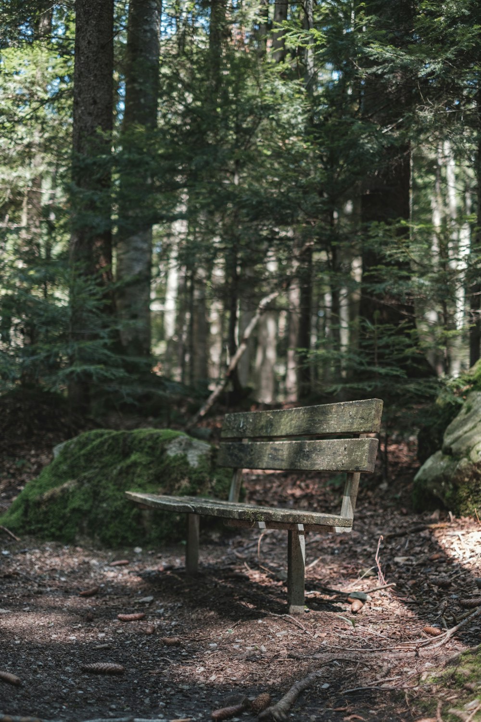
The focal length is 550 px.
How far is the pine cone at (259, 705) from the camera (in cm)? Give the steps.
Edges: (250, 711), (270, 695)
Real size ≈ 12.2 cm
Apparent size = √((270 - 250)² + (711 - 695)²) = 26 px
Distance from the camera = focal length × real size / apparent size = 550 × 12.2 / 26 = 258.1 cm
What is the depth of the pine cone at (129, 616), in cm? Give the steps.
Edges: (117, 617), (145, 616)
Real size ≈ 20.0 cm
Apparent size = √((145 - 117)² + (617 - 616)²) = 28 px
Distance from the camera = focal length × real size / apparent size = 550 × 20.0 / 28 = 392.9 cm
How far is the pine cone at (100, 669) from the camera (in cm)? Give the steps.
Edges: (80, 666), (125, 669)
Real size ≈ 24.4 cm
Apparent size = √((125 - 80)² + (669 - 666)²) = 45 px
Distance from the camera = focal length × real size / apparent size = 550 × 24.4 / 45 = 298.2 cm
